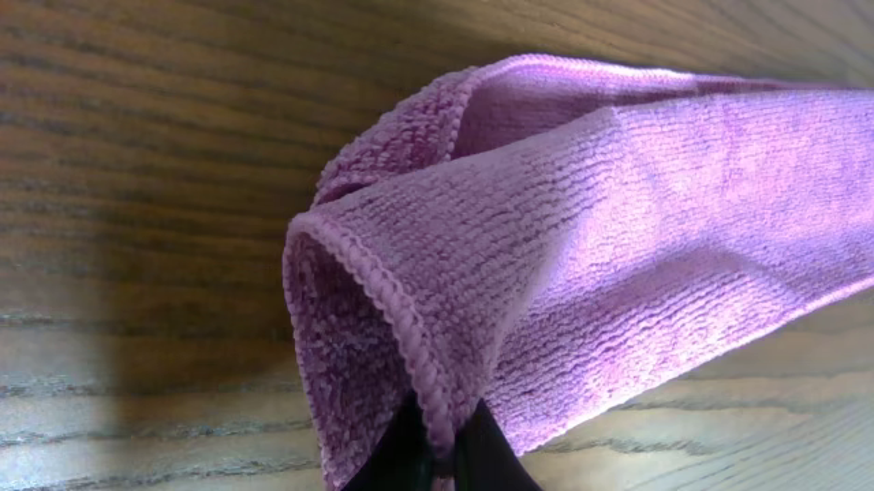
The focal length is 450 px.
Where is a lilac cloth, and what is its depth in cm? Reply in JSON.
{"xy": [587, 217], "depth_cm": 12.2}
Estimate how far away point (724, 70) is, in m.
0.188
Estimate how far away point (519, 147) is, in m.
0.113
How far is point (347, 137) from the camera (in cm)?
11.1
